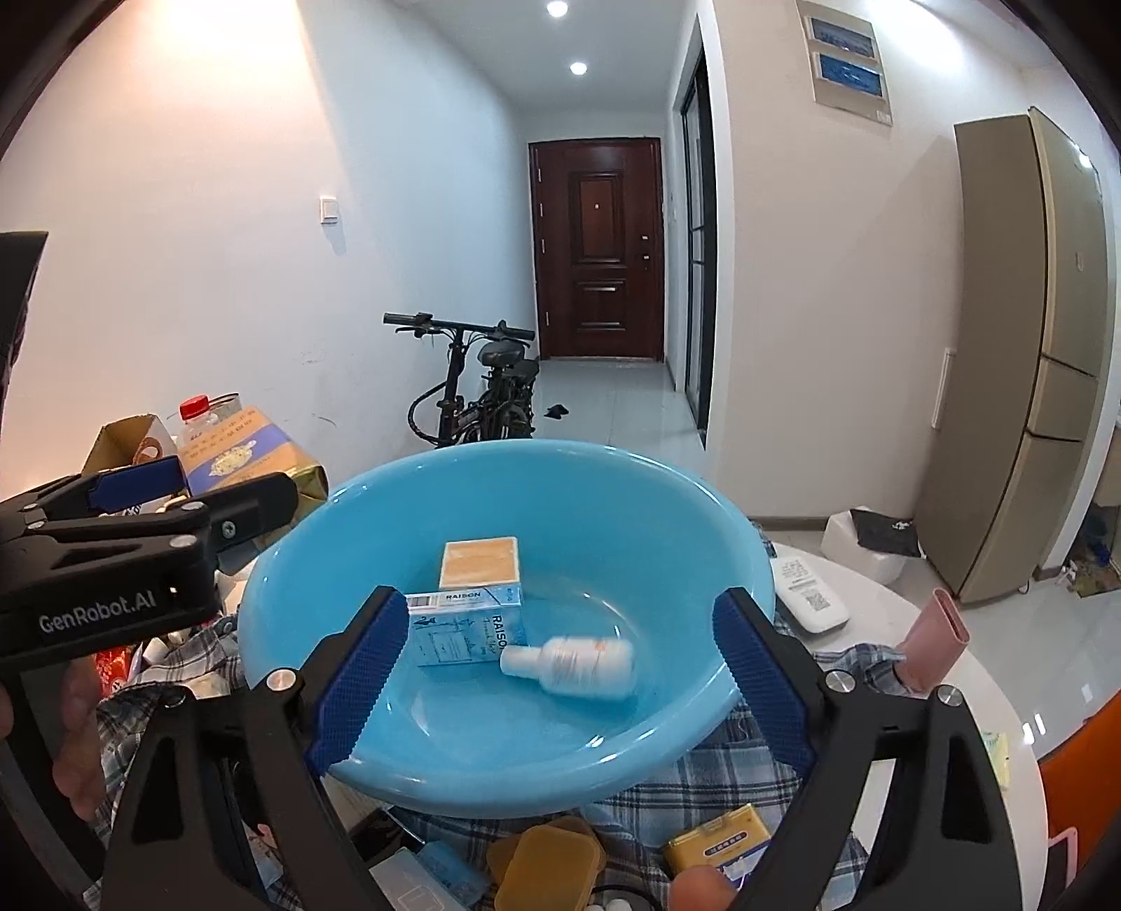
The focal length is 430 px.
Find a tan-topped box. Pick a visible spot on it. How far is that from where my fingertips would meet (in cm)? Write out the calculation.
Where the fingertips would meet: pixel (563, 591), depth: about 12.9 cm
Tan-topped box: pixel (480, 561), depth: about 31.5 cm
Ahead = object depth - fingertip depth = 31.5 - 12.9 = 18.6 cm
Right of the fingertips: about -6.1 cm
Down from the fingertips: about 3.0 cm
Distance = sqrt(ahead^2 + right^2 + down^2) = sqrt(18.6^2 + (-6.1)^2 + 3.0^2) = 19.8 cm
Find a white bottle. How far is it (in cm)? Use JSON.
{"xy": [572, 663], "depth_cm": 24.7}
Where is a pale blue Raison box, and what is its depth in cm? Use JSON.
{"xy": [466, 628], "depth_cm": 27.7}
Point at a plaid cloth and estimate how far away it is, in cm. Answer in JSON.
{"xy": [708, 785], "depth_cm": 19.5}
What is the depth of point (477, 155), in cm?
207.9
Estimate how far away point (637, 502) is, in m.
0.320
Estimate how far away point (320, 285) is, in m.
1.090
